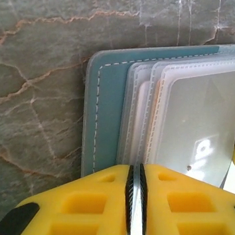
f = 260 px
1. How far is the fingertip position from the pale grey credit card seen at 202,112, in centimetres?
3.4 centimetres.
